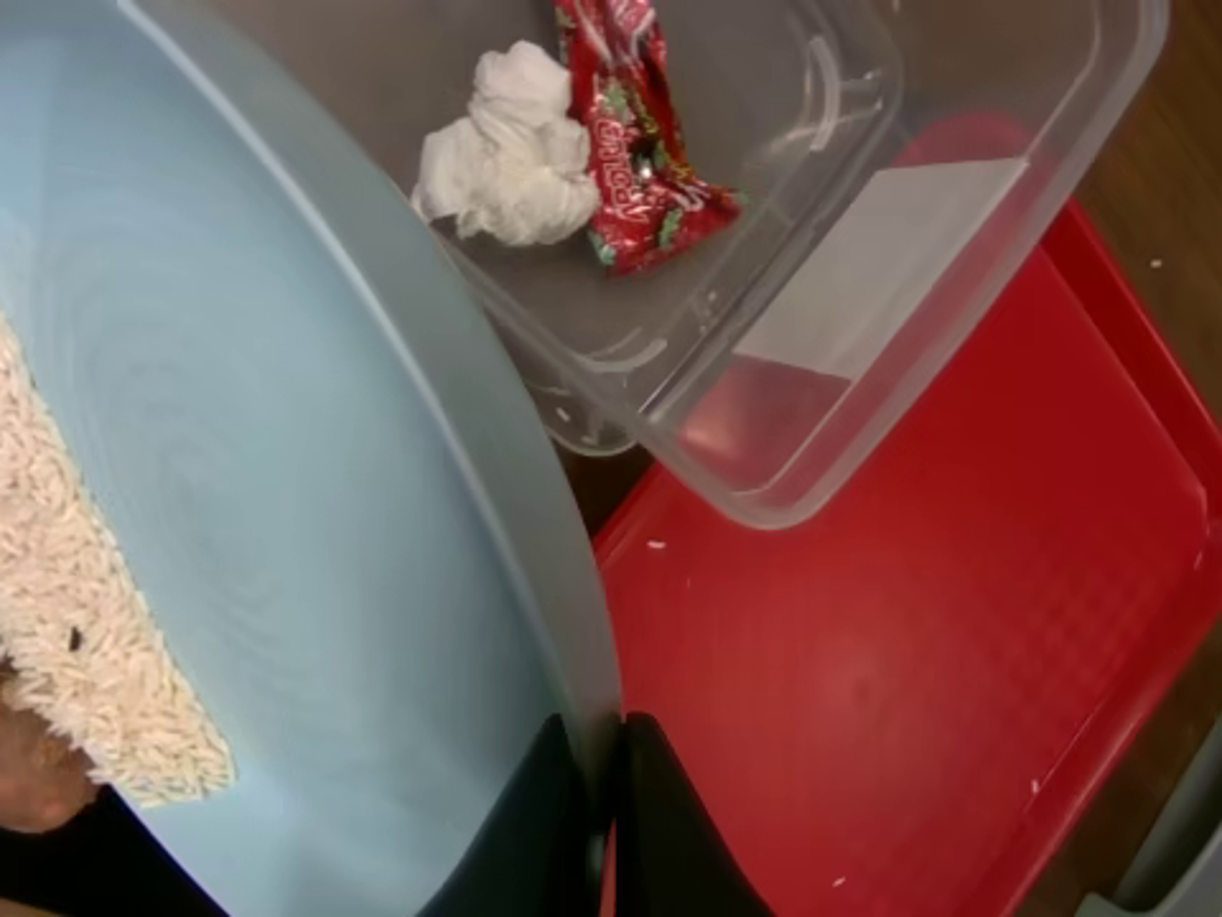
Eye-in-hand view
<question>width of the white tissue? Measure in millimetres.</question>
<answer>45 mm.</answer>
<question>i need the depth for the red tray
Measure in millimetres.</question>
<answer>358 mm.</answer>
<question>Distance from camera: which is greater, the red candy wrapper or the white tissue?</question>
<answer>The red candy wrapper.</answer>
